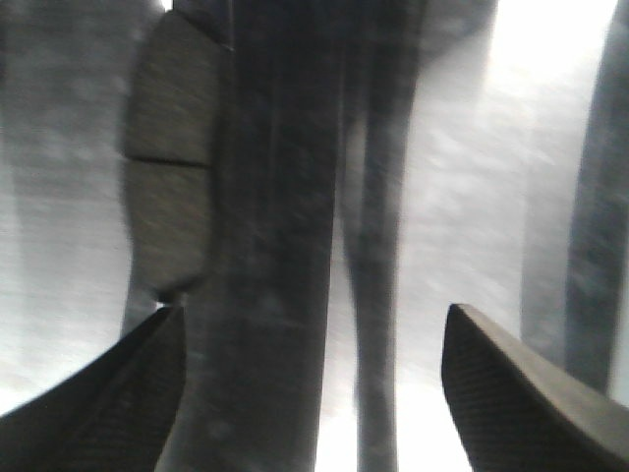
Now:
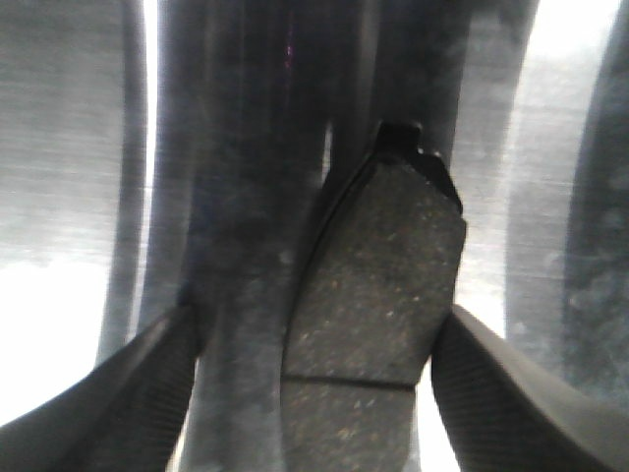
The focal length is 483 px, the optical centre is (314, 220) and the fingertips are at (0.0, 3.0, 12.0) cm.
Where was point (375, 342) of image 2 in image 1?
[172, 130]
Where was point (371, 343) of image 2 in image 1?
[170, 131]
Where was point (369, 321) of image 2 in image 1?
[165, 114]
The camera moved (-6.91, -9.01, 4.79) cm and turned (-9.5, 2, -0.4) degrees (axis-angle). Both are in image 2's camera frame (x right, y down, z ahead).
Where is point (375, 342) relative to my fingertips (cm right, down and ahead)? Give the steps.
Match in image 1: (172, 130)
Lens distortion: small
Without the rotation = (172, 130) rotated by (9.5, -2, 0.4) degrees = (147, 41)
Parallax in y = 41 − 342 = -301 px
Pixels from centre = 41 − 220 = -179 px
Depth = (focal length × move down − pixels from centre × move ahead) / parallax = (483 × (-9.01) − (-179) × 4.79) / (-301) = (-4351.83 − (-857.41)) / (-301) = -3494.42 / (-301) = 11.6 cm
Right of the camera = (x − centre x) × depth / focal length = (375 − 314) × 11.6 / 483 = 1.5 cm
Down from the camera = (y − centre y) × depth / focal length = (342 − 220) × 11.6 / 483 = 2.9 cm
Offset = (right, down, depth) − fingertips = (1.5, 2.9, 11.6) − (0.0, 3.0, 12.0) = (1.5, -0.1, -0.4) cm
Between the fingers? yes
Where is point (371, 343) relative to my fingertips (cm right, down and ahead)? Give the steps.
Match in image 1: (170, 131)
Lens distortion: small
Without the rotation = (170, 131) rotated by (9.5, -2, 0.4) degrees = (145, 42)
Parallax in y = 42 − 343 = -301 px
Pixels from centre = 42 − 220 = -178 px
Depth = (focal length × move down − pixels from centre × move ahead) / parallax = (483 × (-9.01) − (-178) × 4.79) / (-301) = (-4351.83 − (-852.62)) / (-301) = -3499.21 / (-301) = 11.6 cm
Right of the camera = (x − centre x) × depth / focal length = (371 − 314) × 11.6 / 483 = 1.4 cm
Down from the camera = (y − centre y) × depth / focal length = (343 − 220) × 11.6 / 483 = 3.0 cm
Offset = (right, down, depth) − fingertips = (1.4, 3.0, 11.6) − (0.0, 3.0, 12.0) = (1.4, 0.0, -0.4) cm
Between the fingers? yes
